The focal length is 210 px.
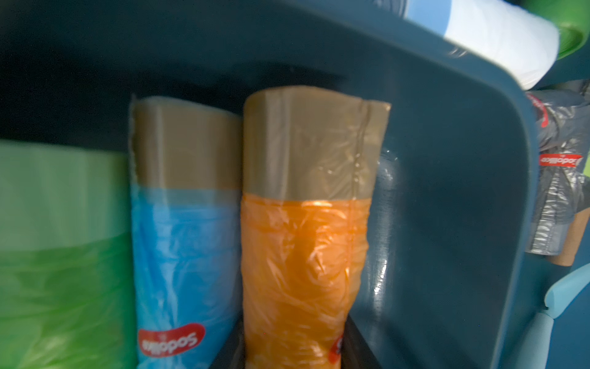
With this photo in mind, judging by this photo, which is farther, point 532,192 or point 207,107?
point 532,192

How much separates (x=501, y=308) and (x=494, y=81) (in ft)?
0.330

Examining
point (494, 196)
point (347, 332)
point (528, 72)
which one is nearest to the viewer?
point (347, 332)

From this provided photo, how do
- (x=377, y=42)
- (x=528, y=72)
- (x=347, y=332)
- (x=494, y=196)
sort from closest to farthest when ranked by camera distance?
(x=377, y=42) → (x=347, y=332) → (x=494, y=196) → (x=528, y=72)

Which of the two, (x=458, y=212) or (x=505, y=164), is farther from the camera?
(x=458, y=212)

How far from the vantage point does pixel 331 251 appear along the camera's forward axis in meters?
0.064

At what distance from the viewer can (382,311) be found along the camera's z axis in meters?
0.167

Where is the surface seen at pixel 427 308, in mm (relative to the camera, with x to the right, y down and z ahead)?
(91, 69, 137)

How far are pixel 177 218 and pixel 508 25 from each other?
19.2cm

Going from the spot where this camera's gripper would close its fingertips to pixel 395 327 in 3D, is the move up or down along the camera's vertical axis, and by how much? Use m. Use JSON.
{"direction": "down", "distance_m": 0.045}

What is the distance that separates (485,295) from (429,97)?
0.332 feet

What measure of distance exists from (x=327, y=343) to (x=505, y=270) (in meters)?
0.098

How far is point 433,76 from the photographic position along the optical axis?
2.66 inches

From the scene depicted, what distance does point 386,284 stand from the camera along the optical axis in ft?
0.534

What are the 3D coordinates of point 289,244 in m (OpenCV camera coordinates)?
(-0.001, 0.013, 0.062)

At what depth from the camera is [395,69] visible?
66 mm

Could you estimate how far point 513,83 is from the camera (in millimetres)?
74

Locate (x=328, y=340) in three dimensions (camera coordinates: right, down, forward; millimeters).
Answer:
(12, 44, 67)

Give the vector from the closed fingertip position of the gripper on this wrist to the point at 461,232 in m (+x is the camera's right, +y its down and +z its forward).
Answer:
(0.095, -0.032, 0.020)

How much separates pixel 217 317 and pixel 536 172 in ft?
0.449

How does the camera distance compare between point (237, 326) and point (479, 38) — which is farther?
point (479, 38)

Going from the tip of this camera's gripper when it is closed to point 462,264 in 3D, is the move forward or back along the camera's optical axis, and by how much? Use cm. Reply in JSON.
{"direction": "forward", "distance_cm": 2.1}

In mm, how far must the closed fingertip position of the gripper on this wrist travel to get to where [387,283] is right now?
102

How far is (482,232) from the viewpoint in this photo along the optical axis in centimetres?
10.6

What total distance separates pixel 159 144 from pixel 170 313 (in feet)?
0.161

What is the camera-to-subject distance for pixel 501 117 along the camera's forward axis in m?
0.080

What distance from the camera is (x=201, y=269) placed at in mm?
69
